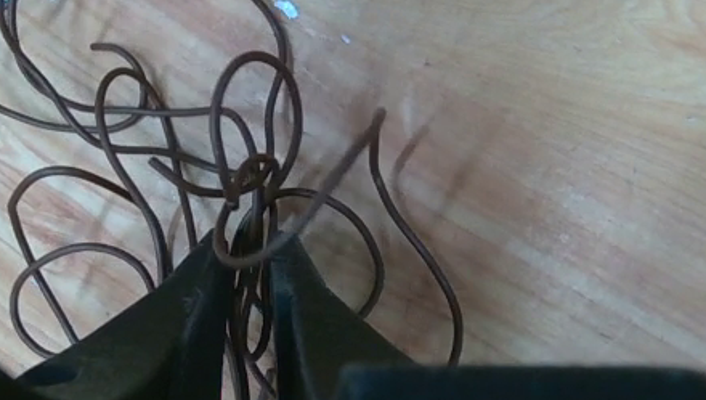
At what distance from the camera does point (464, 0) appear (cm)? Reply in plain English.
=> Seen from the camera, point (464, 0) lies at a depth of 14.8 cm.
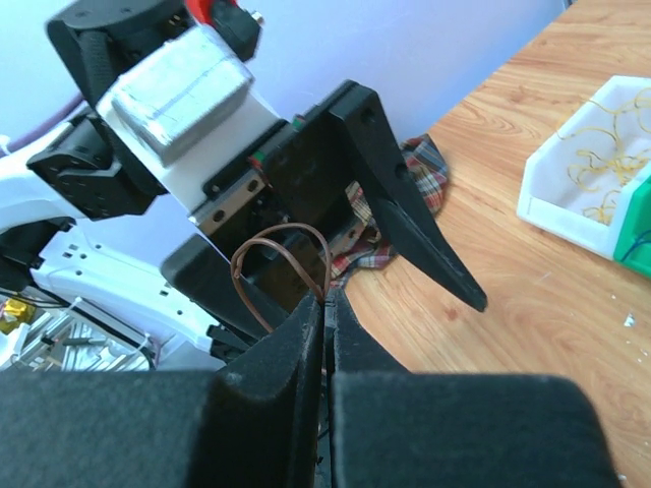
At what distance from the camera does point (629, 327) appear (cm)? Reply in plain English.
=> Seen from the camera, point (629, 327) lies at a depth of 37.3 cm.
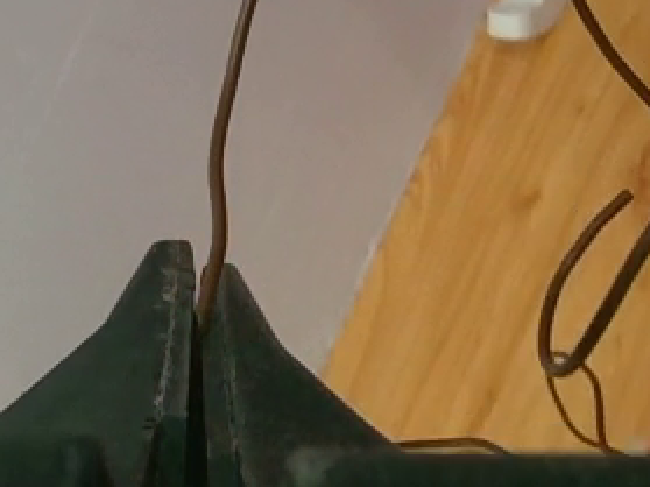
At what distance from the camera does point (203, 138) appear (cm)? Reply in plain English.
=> Seen from the camera, point (203, 138) lies at a depth of 52.8 cm.
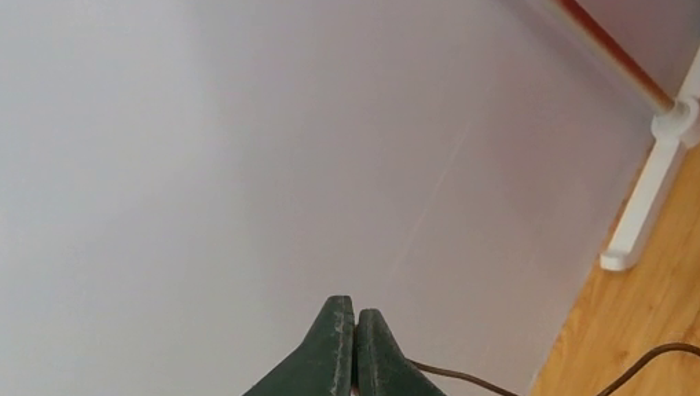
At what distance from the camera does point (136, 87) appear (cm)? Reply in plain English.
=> Seen from the camera, point (136, 87) lies at a depth of 47.2 cm.
